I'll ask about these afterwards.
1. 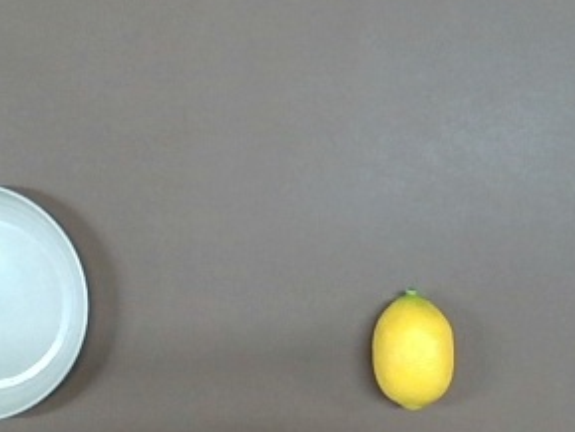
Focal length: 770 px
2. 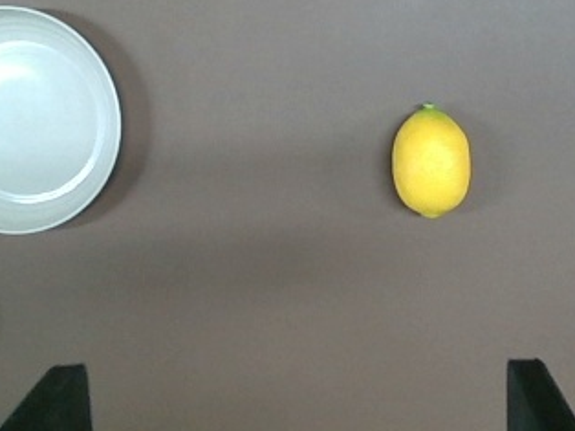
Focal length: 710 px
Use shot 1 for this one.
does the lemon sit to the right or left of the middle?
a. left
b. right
b. right

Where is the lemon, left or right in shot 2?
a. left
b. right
b. right

